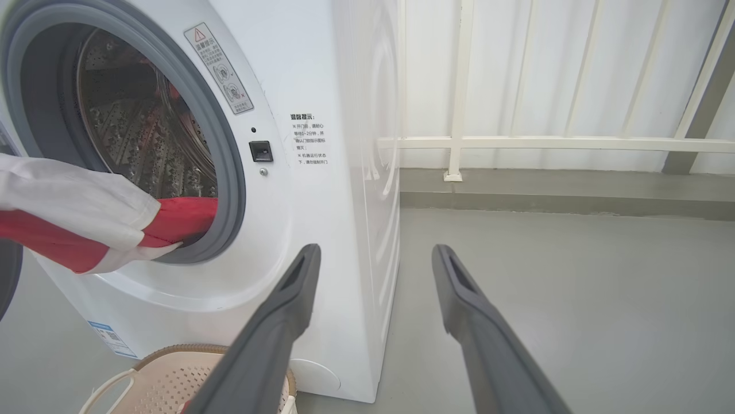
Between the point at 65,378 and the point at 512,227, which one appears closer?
the point at 65,378

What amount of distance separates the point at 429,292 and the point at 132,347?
652 mm

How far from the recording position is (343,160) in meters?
0.257

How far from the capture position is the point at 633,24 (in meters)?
0.824

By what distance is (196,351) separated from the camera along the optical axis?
1.496 feet

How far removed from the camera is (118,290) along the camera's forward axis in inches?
17.48

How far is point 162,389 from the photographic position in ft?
1.497

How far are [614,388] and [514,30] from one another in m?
0.990

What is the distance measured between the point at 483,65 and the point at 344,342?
982 millimetres

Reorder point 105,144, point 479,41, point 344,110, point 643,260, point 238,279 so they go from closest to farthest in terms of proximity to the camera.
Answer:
point 344,110, point 238,279, point 105,144, point 643,260, point 479,41

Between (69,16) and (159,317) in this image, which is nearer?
(69,16)

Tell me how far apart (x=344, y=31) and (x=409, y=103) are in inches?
34.02

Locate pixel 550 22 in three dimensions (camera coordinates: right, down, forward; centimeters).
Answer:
(58.5, -59.4, 86.2)

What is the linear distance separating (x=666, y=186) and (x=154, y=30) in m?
1.471

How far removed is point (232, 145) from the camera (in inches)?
11.52

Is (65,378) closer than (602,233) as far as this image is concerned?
Yes

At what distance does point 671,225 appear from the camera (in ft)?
2.830

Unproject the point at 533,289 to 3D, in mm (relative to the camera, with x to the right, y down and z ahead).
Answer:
(415, 203, 693)

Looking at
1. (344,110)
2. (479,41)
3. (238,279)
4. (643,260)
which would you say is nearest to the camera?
(344,110)

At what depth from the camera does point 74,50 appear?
0.334 metres

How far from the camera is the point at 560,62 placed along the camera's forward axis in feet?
2.981

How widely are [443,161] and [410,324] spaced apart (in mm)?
708

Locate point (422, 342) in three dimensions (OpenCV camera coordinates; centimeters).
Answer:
(11.5, 28.1, 58.4)
